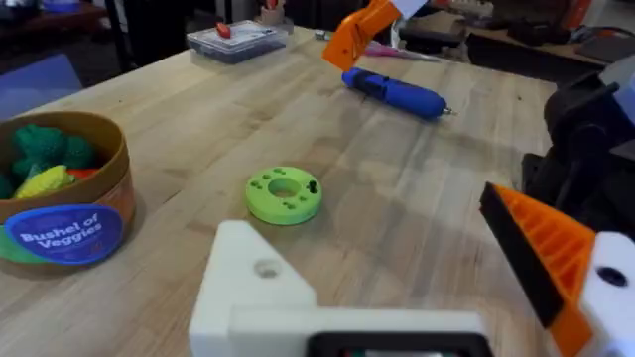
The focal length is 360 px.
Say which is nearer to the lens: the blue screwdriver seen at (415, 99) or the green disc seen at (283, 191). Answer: The green disc.
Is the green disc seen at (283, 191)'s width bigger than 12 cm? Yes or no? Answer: No.
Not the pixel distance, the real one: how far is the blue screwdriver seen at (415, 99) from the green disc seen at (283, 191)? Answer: 0.317 m.
